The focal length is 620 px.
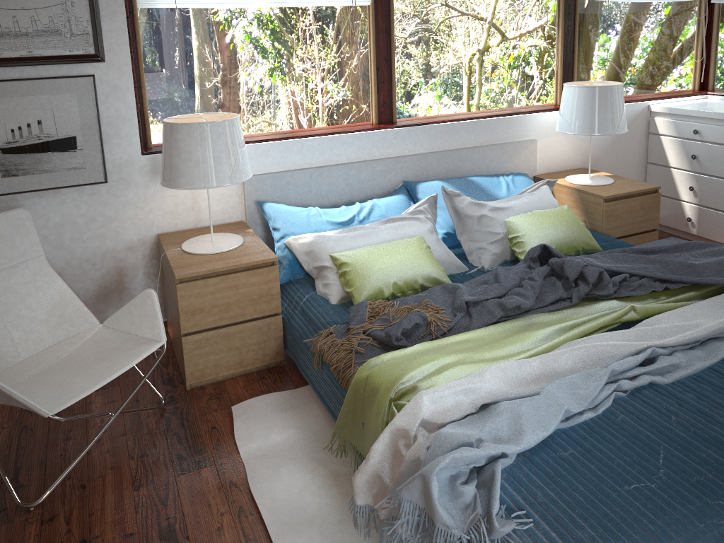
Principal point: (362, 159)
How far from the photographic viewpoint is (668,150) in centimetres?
418

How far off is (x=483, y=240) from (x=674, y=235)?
1.94 m

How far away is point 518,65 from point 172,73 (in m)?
2.13

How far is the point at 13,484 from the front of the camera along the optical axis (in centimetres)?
207

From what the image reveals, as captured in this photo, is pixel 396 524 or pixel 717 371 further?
pixel 717 371

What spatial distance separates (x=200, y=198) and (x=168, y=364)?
0.80 meters

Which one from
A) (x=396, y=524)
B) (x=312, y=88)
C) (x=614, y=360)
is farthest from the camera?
(x=312, y=88)

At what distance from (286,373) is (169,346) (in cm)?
66

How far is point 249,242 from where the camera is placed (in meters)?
2.85

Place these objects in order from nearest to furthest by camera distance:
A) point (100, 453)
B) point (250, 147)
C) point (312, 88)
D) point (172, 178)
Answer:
point (100, 453) < point (172, 178) < point (250, 147) < point (312, 88)

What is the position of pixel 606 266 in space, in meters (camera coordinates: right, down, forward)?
(1.00, 0.44, 2.53)

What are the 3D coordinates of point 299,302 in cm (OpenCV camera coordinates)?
(-28, 64, 277)

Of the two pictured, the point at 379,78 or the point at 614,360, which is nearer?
the point at 614,360

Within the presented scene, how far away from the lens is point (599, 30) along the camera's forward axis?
4171 mm

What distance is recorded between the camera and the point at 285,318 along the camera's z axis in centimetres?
275

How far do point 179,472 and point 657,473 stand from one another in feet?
4.90

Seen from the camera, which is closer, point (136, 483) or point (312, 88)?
point (136, 483)

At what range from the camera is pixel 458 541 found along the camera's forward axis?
1.45 m

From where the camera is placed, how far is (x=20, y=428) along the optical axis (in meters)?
2.37

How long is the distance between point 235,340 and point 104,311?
0.81 metres

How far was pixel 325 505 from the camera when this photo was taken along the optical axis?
1914 mm

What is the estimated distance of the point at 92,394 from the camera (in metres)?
2.58

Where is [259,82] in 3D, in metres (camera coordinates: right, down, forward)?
(-0.54, -0.41, 3.26)
